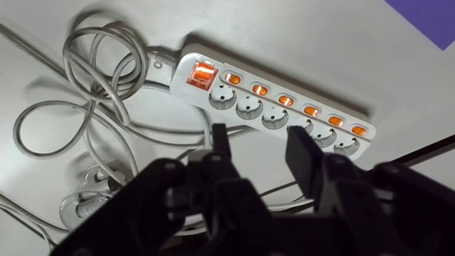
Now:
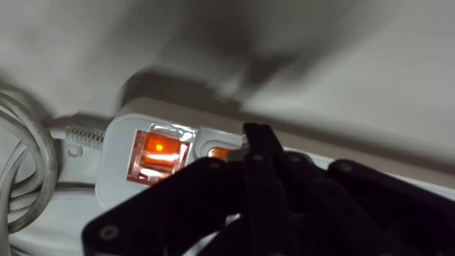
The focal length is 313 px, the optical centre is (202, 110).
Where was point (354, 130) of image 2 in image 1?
[296, 74]
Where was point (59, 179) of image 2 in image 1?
[146, 78]
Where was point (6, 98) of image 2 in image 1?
[126, 32]
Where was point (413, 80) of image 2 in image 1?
[328, 54]
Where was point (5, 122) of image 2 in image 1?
[130, 46]
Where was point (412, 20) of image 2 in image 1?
[332, 25]
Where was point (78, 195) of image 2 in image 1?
[155, 88]
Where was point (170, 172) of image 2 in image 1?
[206, 82]
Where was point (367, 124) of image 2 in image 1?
[302, 72]
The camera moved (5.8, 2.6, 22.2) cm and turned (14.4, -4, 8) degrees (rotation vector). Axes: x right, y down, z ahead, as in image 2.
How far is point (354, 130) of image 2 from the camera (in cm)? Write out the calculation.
In image 1: (296, 74)
Lens distortion: small
Without the rotation = (296, 74) rotated by (-14.4, 4, -8) degrees = (320, 138)
Disparity in x = 320 - 354 = -34 px
Pixels from centre = 320 - 202 = 118 px
Depth = (focal length * move right - pixels from centre * move ahead) / disparity = (313 * 5.8 - 118 * 22.2) / (-34) = (1815.4 - 2619.6) / (-34) = -804.2 / (-34) = 23.7 cm
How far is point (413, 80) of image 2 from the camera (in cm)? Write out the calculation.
In image 1: (328, 54)
Lens distortion: small
Without the rotation = (328, 54) rotated by (-14.4, 4, -8) degrees = (348, 114)
Disparity in x = 348 - 413 = -65 px
Pixels from centre = 348 - 202 = 146 px
Depth = (focal length * move right - pixels from centre * move ahead) / disparity = (313 * 5.8 - 146 * 22.2) / (-65) = (1815.4 - 3241.2) / (-65) = -1425.8 / (-65) = 21.9 cm
